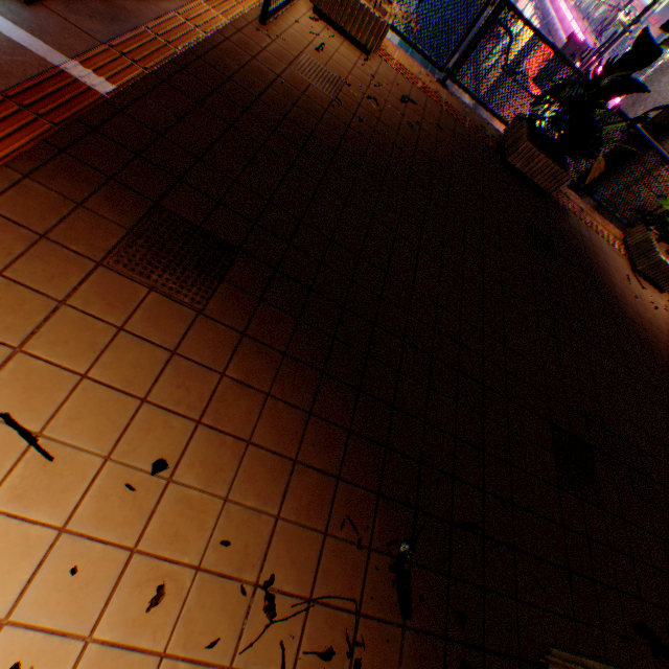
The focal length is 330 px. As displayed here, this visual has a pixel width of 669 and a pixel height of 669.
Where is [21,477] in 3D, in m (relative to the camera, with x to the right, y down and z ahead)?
(-1.28, 0.58, 1.36)

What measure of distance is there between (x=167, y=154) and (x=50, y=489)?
7.19 feet

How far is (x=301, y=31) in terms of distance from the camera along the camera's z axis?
4.19 meters

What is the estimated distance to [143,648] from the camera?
1318mm

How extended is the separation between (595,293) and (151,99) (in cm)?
598

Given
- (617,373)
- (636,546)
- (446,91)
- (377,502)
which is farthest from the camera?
(446,91)

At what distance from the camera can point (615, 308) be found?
16.8ft

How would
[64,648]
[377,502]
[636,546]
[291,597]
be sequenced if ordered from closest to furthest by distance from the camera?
[64,648], [291,597], [377,502], [636,546]

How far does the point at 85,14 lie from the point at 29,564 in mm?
3715

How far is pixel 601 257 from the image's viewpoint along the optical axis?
5.84 m

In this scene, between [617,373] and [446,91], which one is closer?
[617,373]

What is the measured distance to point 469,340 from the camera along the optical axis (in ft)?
10.2

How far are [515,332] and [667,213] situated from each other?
214 inches

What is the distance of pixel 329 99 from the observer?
3799 millimetres

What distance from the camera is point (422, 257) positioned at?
10.9 feet

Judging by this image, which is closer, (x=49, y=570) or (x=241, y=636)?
(x=49, y=570)

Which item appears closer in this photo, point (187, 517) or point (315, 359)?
point (187, 517)

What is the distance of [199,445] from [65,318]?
923 mm

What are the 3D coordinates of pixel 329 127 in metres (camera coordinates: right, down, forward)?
(-0.05, -2.21, 3.56)

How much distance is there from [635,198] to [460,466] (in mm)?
7436

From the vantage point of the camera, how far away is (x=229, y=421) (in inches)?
71.9

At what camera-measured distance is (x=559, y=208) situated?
19.4ft

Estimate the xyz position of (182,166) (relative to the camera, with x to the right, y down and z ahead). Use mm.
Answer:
(-1099, -1213, 2418)
